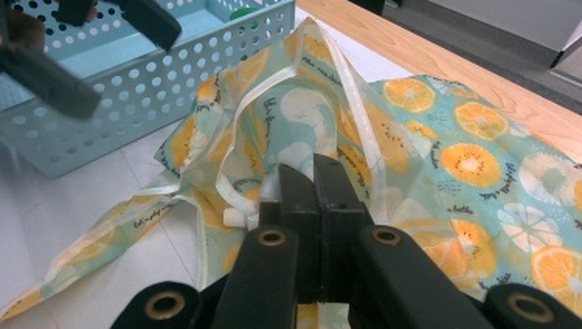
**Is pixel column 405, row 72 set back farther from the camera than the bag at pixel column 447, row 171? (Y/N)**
Y

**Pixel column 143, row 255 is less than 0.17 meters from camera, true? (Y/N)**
N

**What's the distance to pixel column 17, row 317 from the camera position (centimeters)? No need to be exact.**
22 centimeters

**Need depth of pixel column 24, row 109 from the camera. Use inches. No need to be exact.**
9 inches

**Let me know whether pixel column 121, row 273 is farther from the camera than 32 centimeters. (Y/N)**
N

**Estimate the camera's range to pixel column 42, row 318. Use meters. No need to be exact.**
0.22 meters

